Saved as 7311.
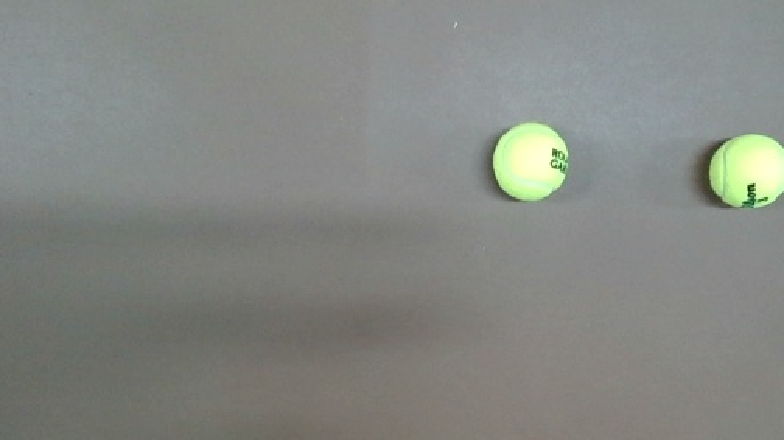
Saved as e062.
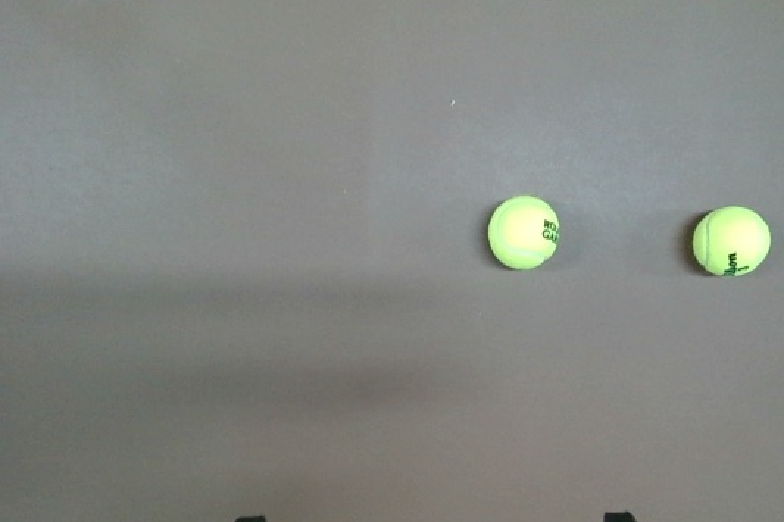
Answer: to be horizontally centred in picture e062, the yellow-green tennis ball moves left.
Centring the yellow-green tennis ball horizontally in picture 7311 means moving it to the left.
